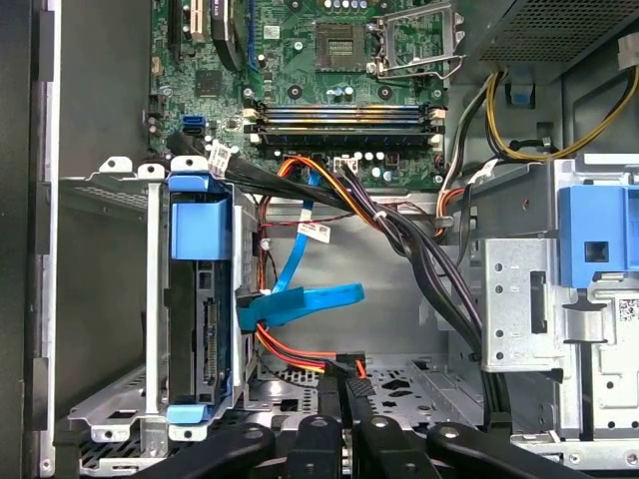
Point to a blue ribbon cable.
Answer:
(300, 299)

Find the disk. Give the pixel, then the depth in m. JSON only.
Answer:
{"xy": [205, 318], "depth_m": 0.186}

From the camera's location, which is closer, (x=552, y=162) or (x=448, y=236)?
(x=552, y=162)

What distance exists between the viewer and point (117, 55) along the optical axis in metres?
0.258

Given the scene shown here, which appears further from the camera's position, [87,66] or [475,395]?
[475,395]

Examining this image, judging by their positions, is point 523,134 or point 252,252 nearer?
point 252,252

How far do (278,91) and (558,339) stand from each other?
0.267 metres

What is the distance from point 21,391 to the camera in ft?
0.533

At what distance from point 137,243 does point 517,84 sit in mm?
345

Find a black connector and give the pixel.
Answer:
(348, 359)

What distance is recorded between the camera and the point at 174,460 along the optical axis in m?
0.096

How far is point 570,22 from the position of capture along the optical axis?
0.254m

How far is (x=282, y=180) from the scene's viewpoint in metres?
0.259

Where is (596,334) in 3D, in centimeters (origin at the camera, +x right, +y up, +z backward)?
(12.4, -4.0, -17.4)

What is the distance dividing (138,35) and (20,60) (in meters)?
0.156

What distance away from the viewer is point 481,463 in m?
0.099

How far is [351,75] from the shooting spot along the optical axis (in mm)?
328

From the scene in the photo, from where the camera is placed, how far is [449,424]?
0.114 meters

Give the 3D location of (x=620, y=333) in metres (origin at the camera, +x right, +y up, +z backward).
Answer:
(0.140, -0.041, -0.180)

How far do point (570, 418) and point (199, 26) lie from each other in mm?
355
